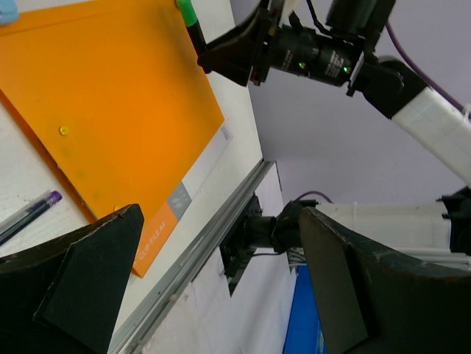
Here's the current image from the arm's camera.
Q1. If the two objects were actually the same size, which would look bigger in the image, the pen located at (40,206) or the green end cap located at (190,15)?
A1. the pen

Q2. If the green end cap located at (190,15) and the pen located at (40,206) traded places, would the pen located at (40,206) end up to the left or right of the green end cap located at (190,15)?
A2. right

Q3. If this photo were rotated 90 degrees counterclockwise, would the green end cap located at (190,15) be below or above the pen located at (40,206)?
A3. above

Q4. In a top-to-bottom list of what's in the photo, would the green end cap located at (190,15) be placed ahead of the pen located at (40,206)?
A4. yes

